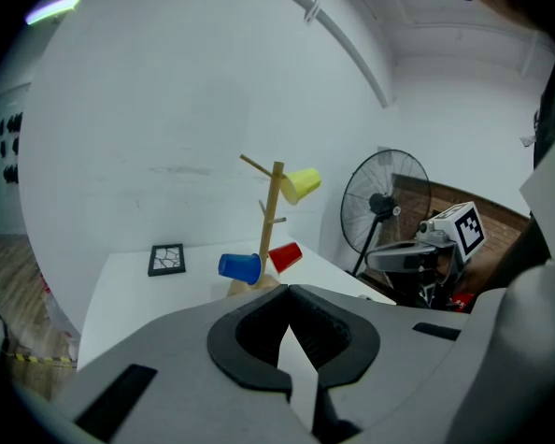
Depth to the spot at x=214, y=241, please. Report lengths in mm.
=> 566 millimeters
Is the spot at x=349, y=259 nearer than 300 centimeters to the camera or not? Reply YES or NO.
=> YES
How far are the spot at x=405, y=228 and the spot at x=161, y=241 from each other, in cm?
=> 175.0 centimeters
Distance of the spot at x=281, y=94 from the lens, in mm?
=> 483 millimeters
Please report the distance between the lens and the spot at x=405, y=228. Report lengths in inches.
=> 41.7 inches
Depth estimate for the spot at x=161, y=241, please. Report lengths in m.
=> 0.438 meters
